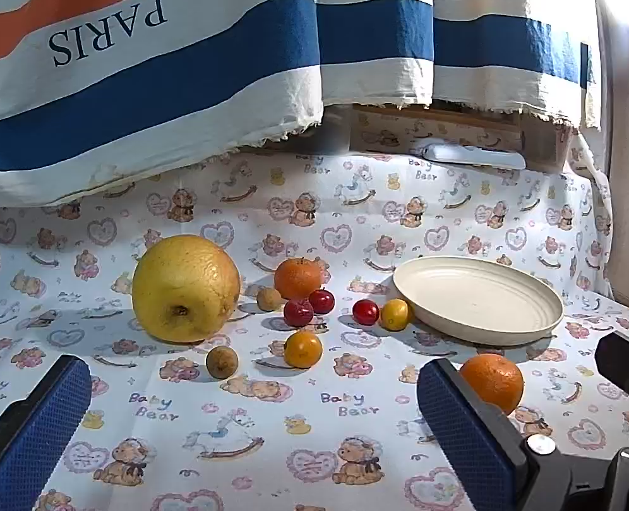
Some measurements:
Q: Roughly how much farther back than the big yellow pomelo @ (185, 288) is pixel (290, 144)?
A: Depth difference is 153 millimetres.
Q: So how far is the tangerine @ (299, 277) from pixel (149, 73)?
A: Around 249 millimetres, point to point.
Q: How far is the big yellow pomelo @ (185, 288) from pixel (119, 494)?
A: Roughly 156 millimetres in a straight line.
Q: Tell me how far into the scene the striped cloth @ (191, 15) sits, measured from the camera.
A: I'd estimate 295 millimetres.
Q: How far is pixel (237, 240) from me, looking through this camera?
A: Its depth is about 422 millimetres.
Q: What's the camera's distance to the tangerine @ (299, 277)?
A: I'd estimate 394 millimetres.
